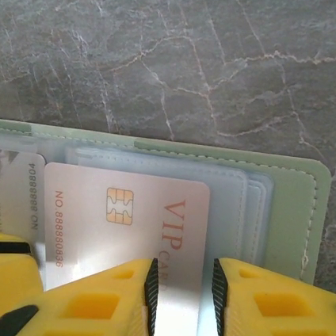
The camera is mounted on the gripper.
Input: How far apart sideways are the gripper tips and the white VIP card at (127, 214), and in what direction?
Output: 1.9 cm to the left.
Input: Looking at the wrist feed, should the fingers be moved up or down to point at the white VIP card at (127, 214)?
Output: Up.
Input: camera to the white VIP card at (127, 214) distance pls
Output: Approximately 9.8 cm.
